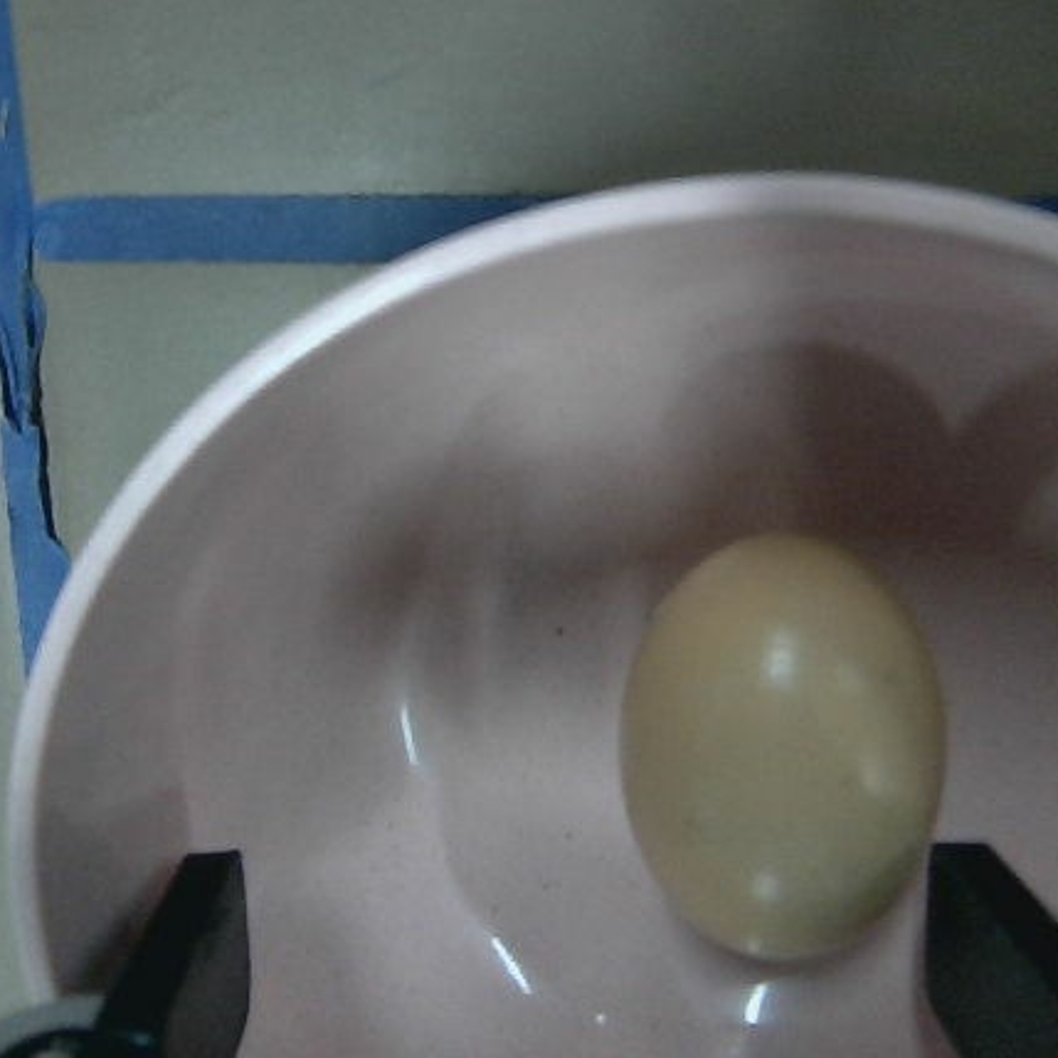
Input: So how far away from us is the egg at (783, 706) in this picture?
Output: roughly 5.6 inches
Input: Can you estimate how wide the egg at (783, 706) actually is?
Output: roughly 1.6 inches
